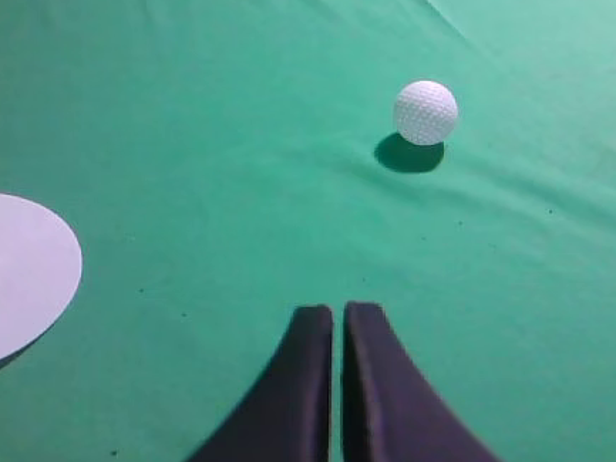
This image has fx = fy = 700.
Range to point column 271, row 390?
9.0 cm
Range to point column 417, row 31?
53.9 cm
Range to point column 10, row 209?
39.5 cm
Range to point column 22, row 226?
38.8 cm
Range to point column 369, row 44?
52.7 cm
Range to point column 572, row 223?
38.8 cm
